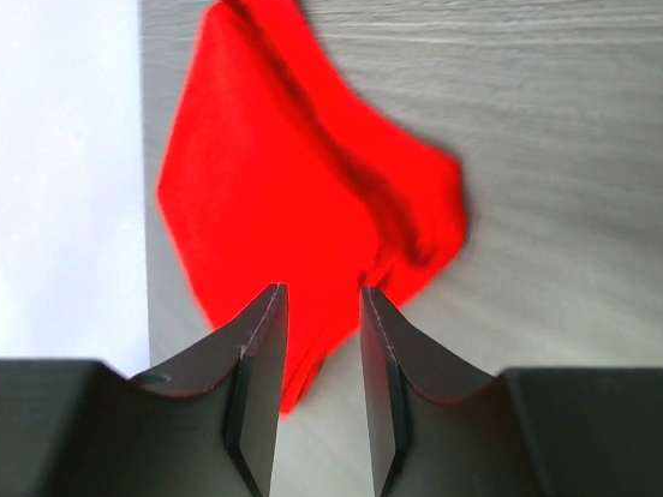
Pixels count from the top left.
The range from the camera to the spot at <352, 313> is 25.1 cm.
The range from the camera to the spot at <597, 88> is 15.8 cm.
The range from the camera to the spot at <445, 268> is 21.9 cm.
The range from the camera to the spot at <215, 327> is 34.6 cm.
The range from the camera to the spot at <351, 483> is 30.2 cm.
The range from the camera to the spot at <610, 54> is 15.3 cm.
